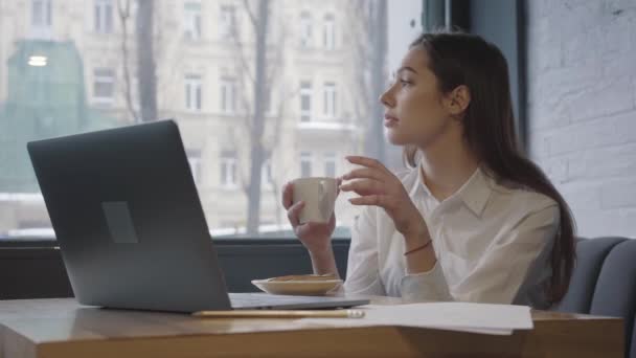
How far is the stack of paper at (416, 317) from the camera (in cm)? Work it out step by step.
Opposite edges: (303, 319), (531, 329)
Real span parallel to the image plane ≈ 23.6 cm
Apparent span = √((531 − 303)² + (329 − 319)²) = 228 px
Focal length ≈ 1440 px
Depth = focal length × real span ÷ apparent span = 1440 × 23.6 ÷ 228 = 149.1 cm
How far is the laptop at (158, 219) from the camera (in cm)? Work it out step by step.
Opposite edges: (28, 144), (365, 302)
Real span parallel to the image plane ≈ 41.9 cm
Apparent span = √((365 − 28)² + (302 − 144)²) = 372 px
Depth = focal length × real span ÷ apparent span = 1440 × 41.9 ÷ 372 = 162.2 cm
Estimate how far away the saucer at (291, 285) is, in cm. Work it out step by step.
Opposite edges: (251, 283), (341, 283)
Real span parallel to the image plane ≈ 12.0 cm
Apparent span = 341 − 251 = 90 px
Depth = focal length × real span ÷ apparent span = 1440 × 12.0 ÷ 90 = 192.0 cm
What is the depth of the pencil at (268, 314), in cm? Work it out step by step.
Opposite edges: (193, 314), (364, 313)
Real span parallel to the image plane ≈ 18.2 cm
Apparent span = √((364 − 193)² + (314 − 313)²) = 171 px
Depth = focal length × real span ÷ apparent span = 1440 × 18.2 ÷ 171 = 153.3 cm
